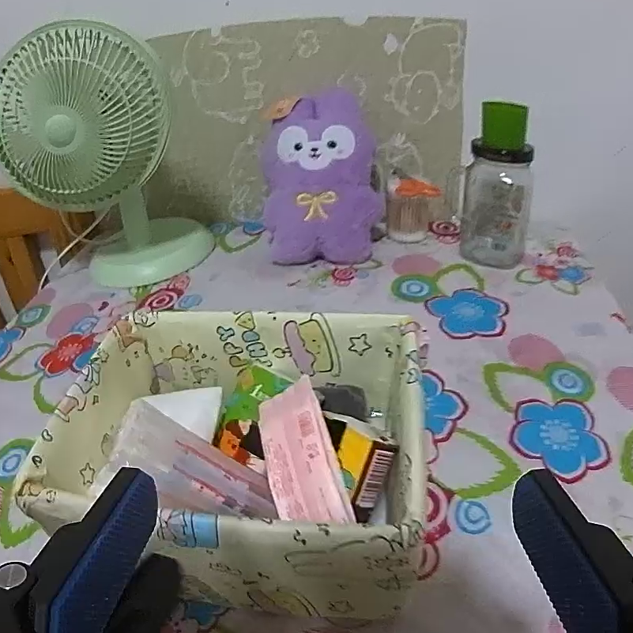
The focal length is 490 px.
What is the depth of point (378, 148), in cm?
61.3
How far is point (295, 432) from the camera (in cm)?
24.4
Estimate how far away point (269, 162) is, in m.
0.55
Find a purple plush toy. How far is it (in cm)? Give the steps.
Pixel: (322, 208)
Opposite edges: (265, 179), (370, 175)
Size in pixels = √((370 − 265)² + (179 − 175)²) = 105 px
Actual size ≈ 12.3 cm
Depth = focal length × actual size ÷ size in pixels = 490 × 12.3 ÷ 105 = 57.4 cm
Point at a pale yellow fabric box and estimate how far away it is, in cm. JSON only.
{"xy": [299, 568], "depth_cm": 19.4}
